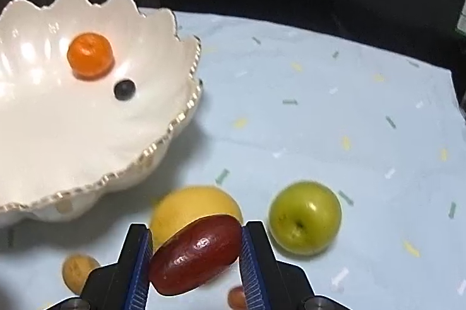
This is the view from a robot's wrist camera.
**how wide the orange at (88, 55) is?
1. 2.4 centimeters
2. 1.4 centimeters
3. 4.3 centimeters**
3

